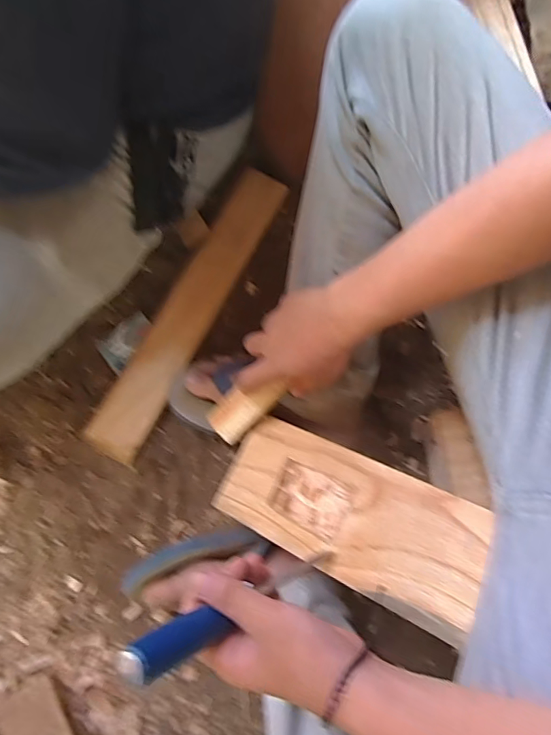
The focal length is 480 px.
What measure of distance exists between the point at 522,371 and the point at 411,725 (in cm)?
23.7

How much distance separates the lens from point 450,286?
0.335 m

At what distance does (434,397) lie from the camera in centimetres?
64.5

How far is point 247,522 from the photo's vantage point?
1.658 feet

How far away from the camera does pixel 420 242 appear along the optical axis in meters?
0.338

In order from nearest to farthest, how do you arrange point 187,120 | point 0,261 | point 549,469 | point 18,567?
1. point 549,469
2. point 0,261
3. point 187,120
4. point 18,567

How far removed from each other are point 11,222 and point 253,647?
427 millimetres

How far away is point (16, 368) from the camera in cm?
49.5

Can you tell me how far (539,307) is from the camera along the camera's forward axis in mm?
352

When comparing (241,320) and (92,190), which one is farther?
(241,320)

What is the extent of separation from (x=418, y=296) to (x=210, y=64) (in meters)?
0.383

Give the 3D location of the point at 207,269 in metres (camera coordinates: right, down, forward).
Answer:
(-0.092, -0.134, 0.649)

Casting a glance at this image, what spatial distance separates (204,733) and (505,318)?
1.862ft

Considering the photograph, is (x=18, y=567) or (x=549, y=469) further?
(x=18, y=567)

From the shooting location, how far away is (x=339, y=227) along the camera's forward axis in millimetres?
446

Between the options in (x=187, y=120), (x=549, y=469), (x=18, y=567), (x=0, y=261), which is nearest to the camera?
(x=549, y=469)

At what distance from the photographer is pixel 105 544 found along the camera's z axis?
0.610m

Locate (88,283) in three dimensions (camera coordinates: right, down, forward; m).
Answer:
(-0.195, -0.088, 0.497)

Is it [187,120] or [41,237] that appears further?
[187,120]

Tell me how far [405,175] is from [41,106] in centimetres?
28.0

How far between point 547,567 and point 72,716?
0.550 m

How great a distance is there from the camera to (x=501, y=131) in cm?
35.1

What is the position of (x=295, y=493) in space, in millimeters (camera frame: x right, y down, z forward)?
(21, 132, 506)
